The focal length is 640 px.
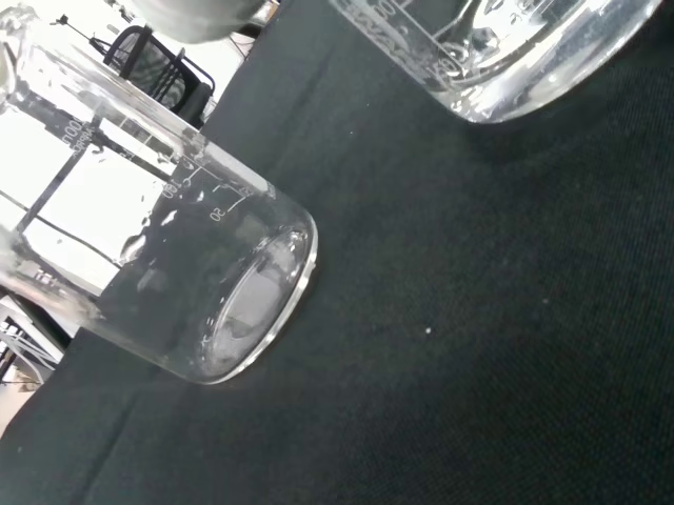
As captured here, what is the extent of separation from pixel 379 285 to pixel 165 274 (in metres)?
0.058

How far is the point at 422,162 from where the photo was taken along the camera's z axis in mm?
166

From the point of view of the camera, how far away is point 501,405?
3.74 inches

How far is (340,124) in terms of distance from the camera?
0.240 m

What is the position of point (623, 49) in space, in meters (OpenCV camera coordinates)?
(0.054, -0.039, 0.124)

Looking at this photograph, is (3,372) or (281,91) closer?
(281,91)

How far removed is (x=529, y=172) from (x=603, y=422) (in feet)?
0.190

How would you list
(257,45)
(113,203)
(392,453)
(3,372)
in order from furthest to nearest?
(3,372) → (257,45) → (113,203) → (392,453)

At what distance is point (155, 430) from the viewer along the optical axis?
206 millimetres

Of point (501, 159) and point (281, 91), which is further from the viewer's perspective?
point (281, 91)

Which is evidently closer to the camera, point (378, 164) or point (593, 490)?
point (593, 490)

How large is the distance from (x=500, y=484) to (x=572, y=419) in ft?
0.043

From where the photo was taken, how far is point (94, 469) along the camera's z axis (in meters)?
0.232

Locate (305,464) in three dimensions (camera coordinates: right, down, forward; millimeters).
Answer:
(-7, 42, 127)

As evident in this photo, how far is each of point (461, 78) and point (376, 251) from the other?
4.5cm

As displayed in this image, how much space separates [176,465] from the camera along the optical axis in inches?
6.98

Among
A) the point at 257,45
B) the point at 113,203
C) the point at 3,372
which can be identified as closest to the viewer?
the point at 113,203

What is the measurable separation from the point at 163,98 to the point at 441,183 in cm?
329.6

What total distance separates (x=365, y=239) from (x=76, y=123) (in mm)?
75

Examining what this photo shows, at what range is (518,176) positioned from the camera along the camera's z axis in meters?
0.127

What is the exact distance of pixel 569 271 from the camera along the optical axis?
0.329 feet

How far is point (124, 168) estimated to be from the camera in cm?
15.9

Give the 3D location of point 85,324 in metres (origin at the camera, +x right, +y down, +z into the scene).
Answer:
(-0.066, 0.019, 0.168)
